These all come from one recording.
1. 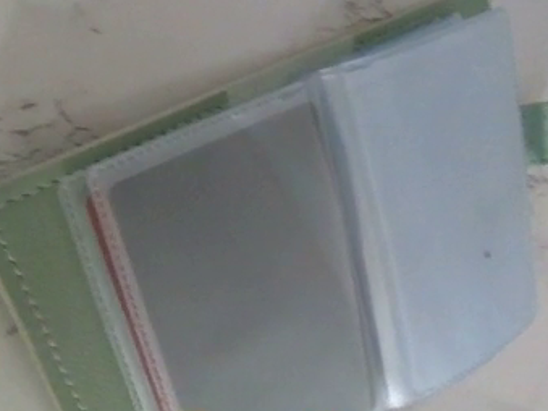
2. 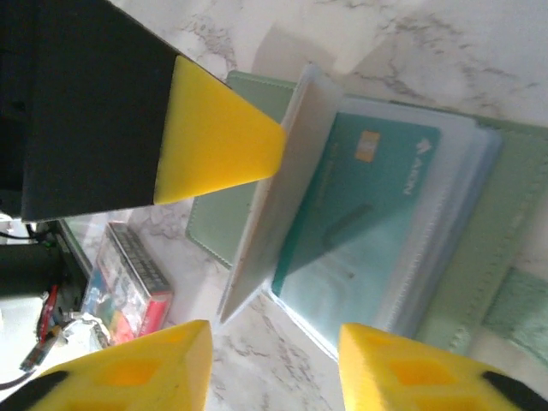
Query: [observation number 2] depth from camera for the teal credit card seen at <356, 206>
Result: 4.8 inches.
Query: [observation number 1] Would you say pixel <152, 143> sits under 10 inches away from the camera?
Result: Yes.
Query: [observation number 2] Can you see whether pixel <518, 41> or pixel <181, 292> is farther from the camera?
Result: Pixel <181, 292>.
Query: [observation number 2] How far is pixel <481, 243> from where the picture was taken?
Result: 4.3 inches.
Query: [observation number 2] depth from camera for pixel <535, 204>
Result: 4.0 inches.
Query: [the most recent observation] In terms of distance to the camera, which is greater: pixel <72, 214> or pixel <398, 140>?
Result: Pixel <398, 140>.
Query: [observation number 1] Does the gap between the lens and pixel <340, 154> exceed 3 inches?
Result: Yes.
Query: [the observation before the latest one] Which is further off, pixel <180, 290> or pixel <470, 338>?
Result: Pixel <470, 338>.
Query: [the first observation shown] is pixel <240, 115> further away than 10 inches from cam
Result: No.
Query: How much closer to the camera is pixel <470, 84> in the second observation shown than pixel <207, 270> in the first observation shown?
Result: 1.0 inches.
